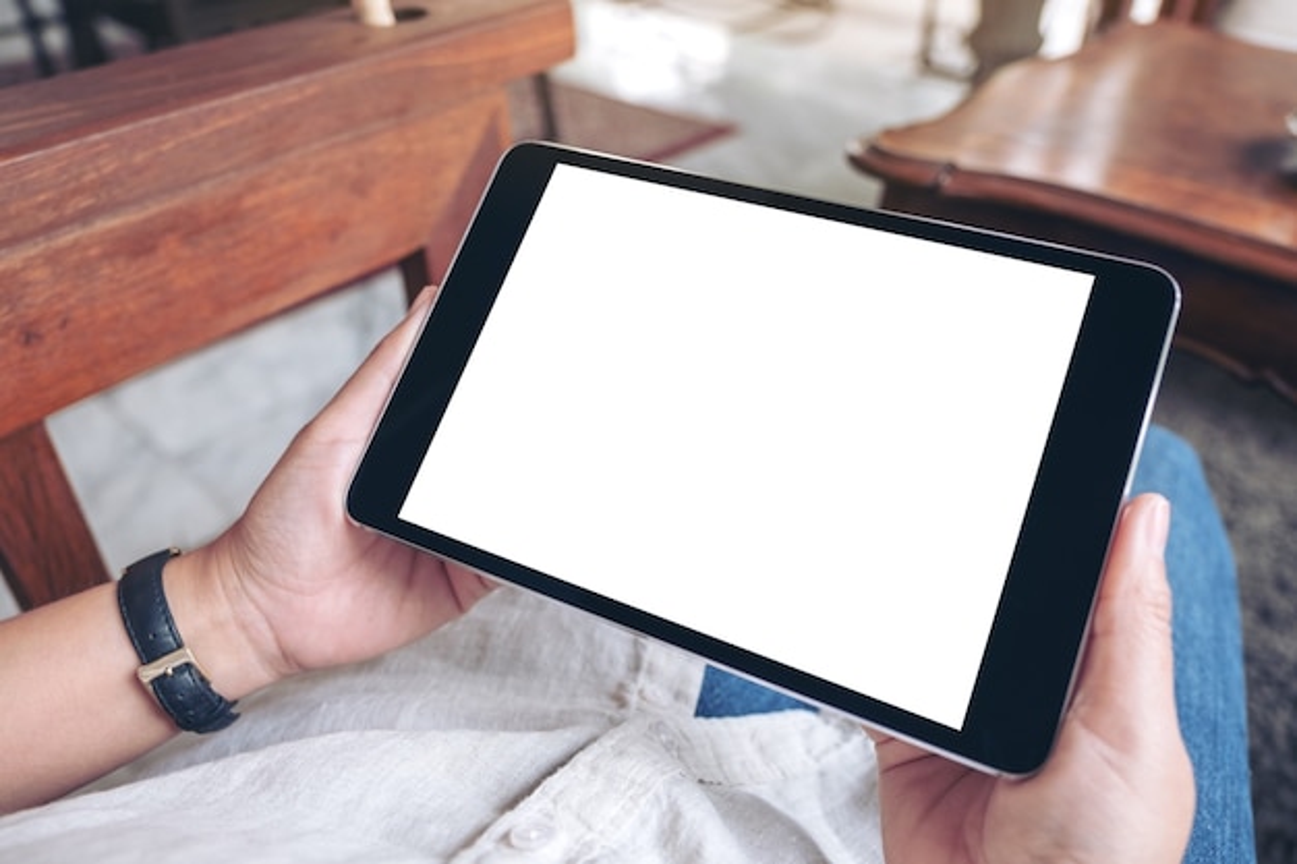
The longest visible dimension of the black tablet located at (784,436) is 20 centimetres.
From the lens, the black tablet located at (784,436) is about 36 centimetres away.
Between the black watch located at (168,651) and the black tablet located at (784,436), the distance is 20 centimetres.
